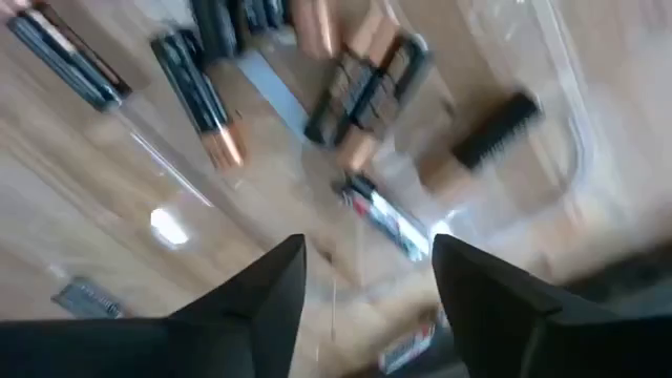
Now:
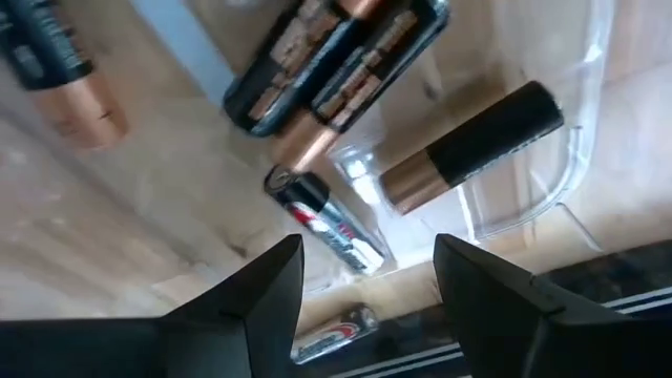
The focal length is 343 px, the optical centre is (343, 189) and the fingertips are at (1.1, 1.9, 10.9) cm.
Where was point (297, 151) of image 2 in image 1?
[352, 154]
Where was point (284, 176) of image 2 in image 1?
[343, 178]
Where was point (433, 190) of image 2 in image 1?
[457, 176]
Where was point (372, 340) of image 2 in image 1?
[449, 342]
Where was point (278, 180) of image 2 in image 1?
[341, 181]
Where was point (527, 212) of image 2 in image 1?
[563, 192]
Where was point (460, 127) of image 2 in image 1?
[475, 130]
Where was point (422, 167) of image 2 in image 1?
[447, 161]
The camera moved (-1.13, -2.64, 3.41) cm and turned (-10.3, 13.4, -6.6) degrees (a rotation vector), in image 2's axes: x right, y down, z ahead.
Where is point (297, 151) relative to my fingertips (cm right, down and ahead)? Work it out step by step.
In image 1: (352, 154)
Lens distortion: small
Without the rotation = (352, 154) rotated by (10.3, -13.4, 6.6) degrees = (278, 85)
Shift in y = 85 - 151 = -66 px
Pixels from centre = 85 - 189 = -104 px
Depth = (focal length * move down - pixels from centre * move ahead) / shift = (343 * (-2.64) - (-104) * 3.41) / (-66) = (-905.52 - (-354.64)) / (-66) = -550.88 / (-66) = 8.3 cm
Right of the camera = (x - centre x) * depth / focal length = (297 - 343) * 8.3 / 343 = -1.1 cm
Down from the camera = (y - centre y) * depth / focal length = (151 - 189) * 8.3 / 343 = -0.9 cm
From the fingertips = (right, down, depth) - fingertips = (-1.1, -0.9, 8.3) - (1.1, 1.9, 10.9) = (-2.2, -2.8, -2.6) cm
If I closed now, would that point be between the fingertips? no
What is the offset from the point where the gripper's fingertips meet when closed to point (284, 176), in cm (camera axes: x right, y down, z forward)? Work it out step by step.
In image 1: (343, 178)
Lens distortion: small
Without the rotation = (343, 178) rotated by (10.3, -13.4, 6.6) degrees = (265, 109)
Shift in y = 109 - 176 = -67 px
Pixels from centre = 109 - 189 = -80 px
Depth = (focal length * move down - pixels from centre * move ahead) / shift = (343 * (-2.64) - (-80) * 3.41) / (-67) = (-905.52 - (-272.8)) / (-67) = -632.72 / (-67) = 9.4 cm
Right of the camera = (x - centre x) * depth / focal length = (284 - 343) * 9.4 / 343 = -1.6 cm
Down from the camera = (y - centre y) * depth / focal length = (176 - 189) * 9.4 / 343 = -0.4 cm
From the fingertips = (right, down, depth) - fingertips = (-1.6, -0.4, 9.4) - (1.1, 1.9, 10.9) = (-2.7, -2.3, -1.5) cm
If I closed now, would that point be between the fingertips? no
